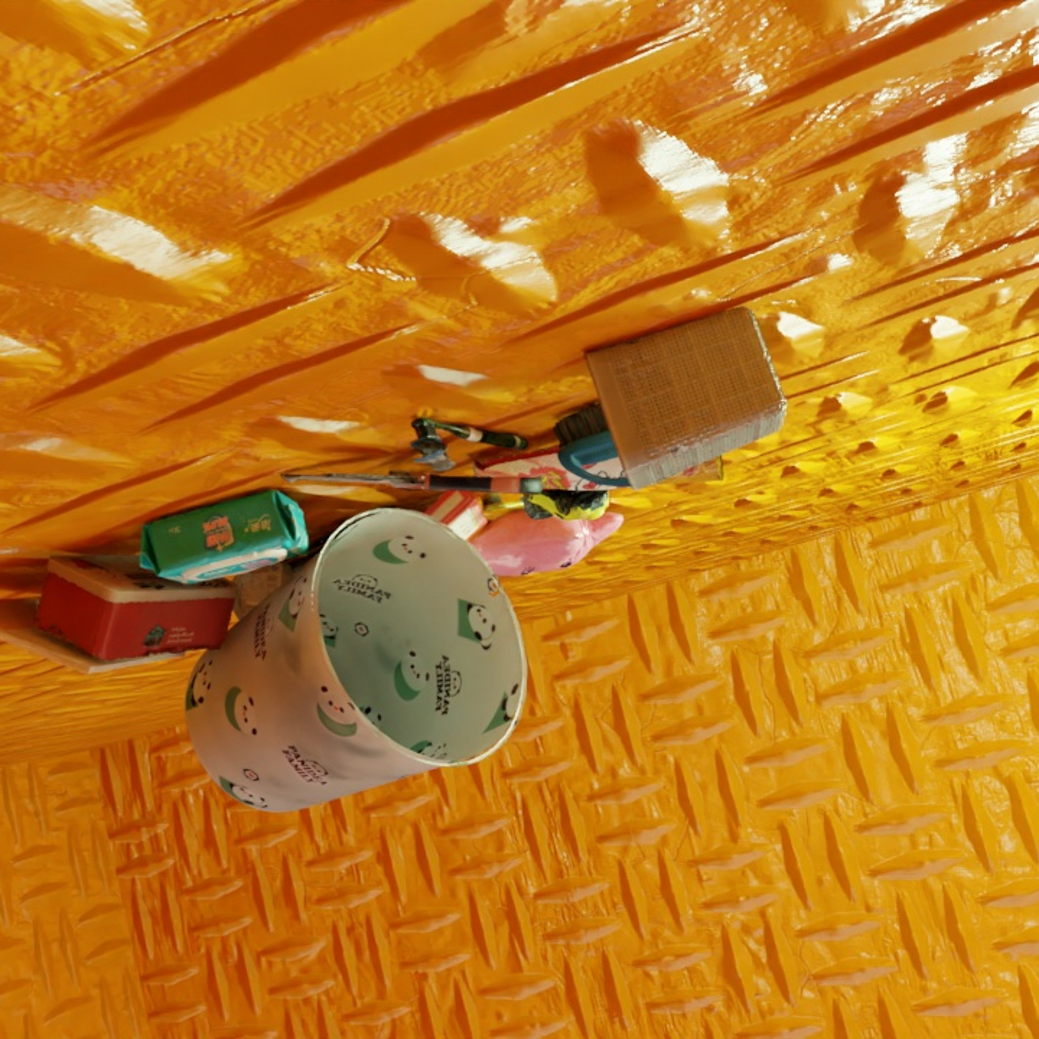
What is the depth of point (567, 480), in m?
1.109
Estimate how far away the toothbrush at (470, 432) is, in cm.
101.6
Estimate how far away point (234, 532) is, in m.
1.049
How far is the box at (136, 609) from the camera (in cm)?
112.9
